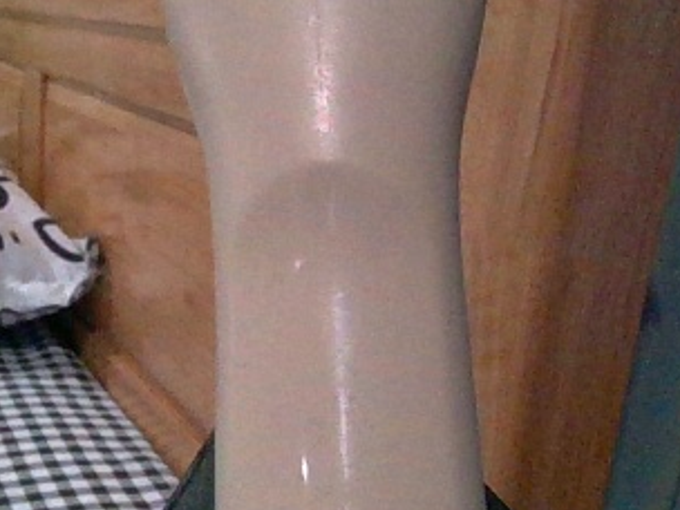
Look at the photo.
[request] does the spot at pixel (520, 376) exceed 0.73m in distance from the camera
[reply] Nope.
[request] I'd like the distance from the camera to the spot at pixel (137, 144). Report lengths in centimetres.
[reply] 70.0cm.
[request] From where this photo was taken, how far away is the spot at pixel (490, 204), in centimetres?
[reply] 30.5cm.
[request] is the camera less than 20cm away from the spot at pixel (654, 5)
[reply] Nope.
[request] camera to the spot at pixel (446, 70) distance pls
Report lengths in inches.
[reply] 3.4in.
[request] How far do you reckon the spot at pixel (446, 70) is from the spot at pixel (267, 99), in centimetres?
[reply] 1.7cm.
